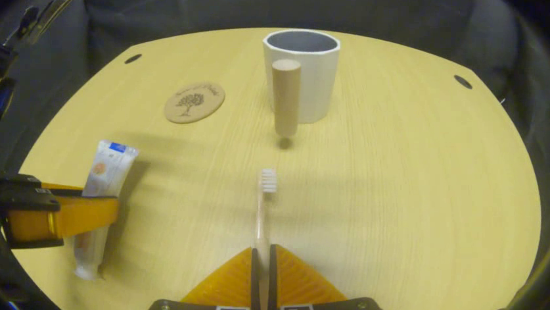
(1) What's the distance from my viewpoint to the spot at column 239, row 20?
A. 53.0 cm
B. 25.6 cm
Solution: A.
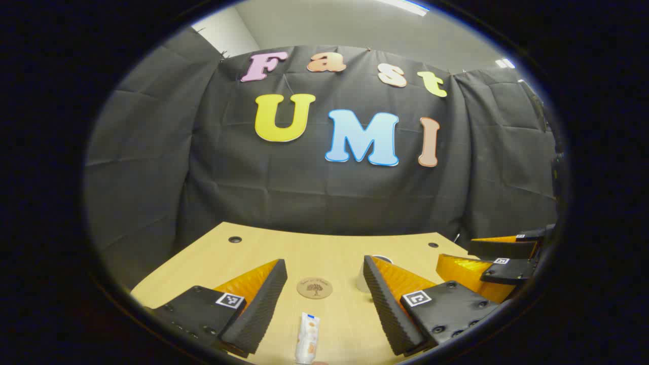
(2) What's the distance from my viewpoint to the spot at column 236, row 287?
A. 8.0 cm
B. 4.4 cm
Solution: A.
